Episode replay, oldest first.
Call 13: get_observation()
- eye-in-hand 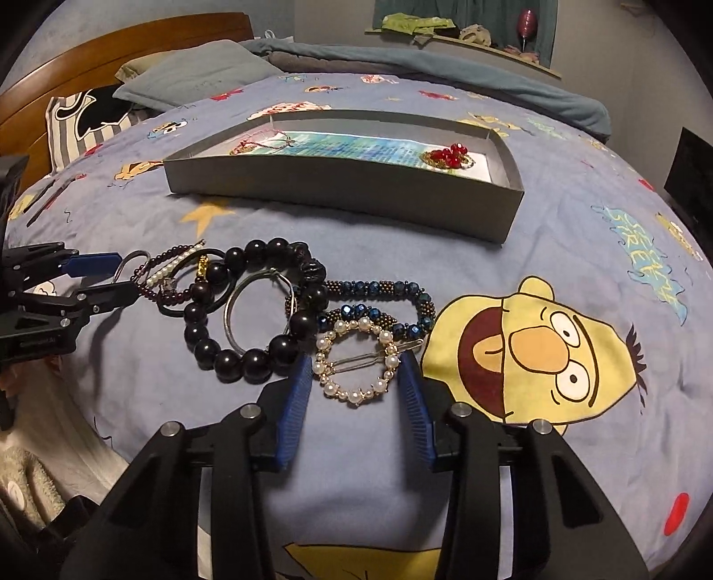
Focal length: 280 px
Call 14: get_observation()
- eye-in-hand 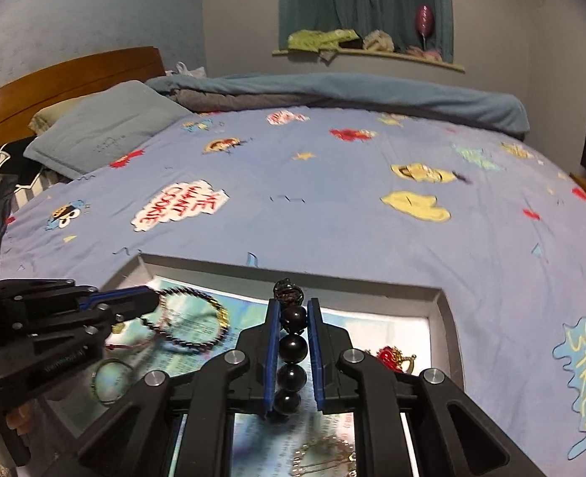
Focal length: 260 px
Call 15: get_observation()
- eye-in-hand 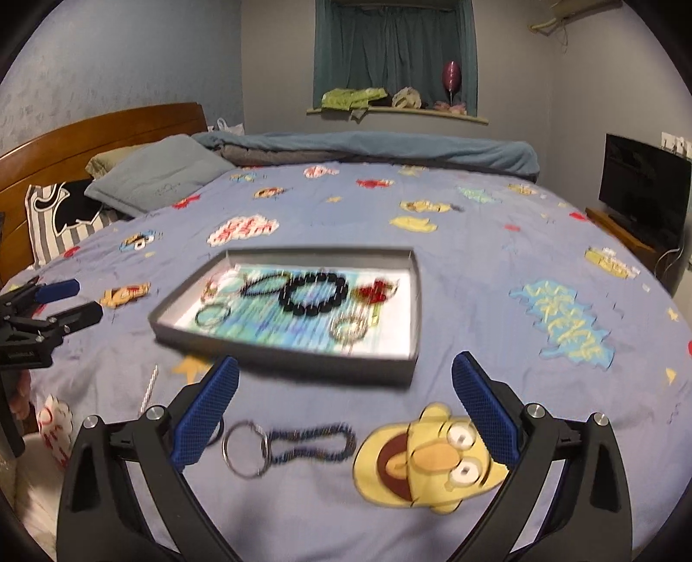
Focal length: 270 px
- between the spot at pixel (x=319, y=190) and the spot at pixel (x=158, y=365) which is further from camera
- The spot at pixel (x=319, y=190)
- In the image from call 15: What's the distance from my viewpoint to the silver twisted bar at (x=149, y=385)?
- 21.3 centimeters
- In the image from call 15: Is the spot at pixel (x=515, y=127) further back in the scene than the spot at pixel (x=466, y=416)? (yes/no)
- Yes
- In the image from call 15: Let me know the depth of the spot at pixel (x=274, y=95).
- 197.4 centimeters
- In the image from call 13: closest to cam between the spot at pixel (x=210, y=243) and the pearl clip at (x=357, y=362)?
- The pearl clip at (x=357, y=362)
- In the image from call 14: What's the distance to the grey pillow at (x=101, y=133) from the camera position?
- 65.9 centimeters
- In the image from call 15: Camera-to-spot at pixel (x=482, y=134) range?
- 183.9 centimeters
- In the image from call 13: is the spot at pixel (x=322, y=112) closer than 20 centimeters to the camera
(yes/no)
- No
